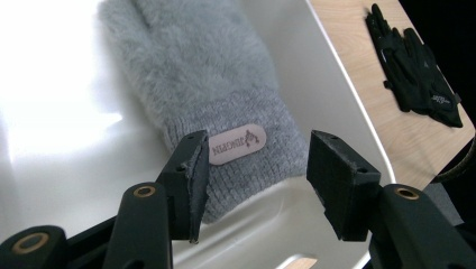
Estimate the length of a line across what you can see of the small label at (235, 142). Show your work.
Real span ~ 1.6 cm
Opposite edges: (231, 130), (241, 156)
Span in pixels = sqrt((241 - 231)**2 + (156 - 130)**2) = 28 px
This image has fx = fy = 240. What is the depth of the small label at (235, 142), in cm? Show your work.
Distance from the camera = focal length * real span / span in pixels = 240 * 1.6 / 28 = 13.7 cm
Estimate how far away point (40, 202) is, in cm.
14.0
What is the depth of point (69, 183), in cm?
15.0
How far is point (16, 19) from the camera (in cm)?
16.5
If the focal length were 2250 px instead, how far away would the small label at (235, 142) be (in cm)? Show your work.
Distance from the camera = focal length * real span / span in pixels = 2250 * 1.6 / 28 = 128.6 cm
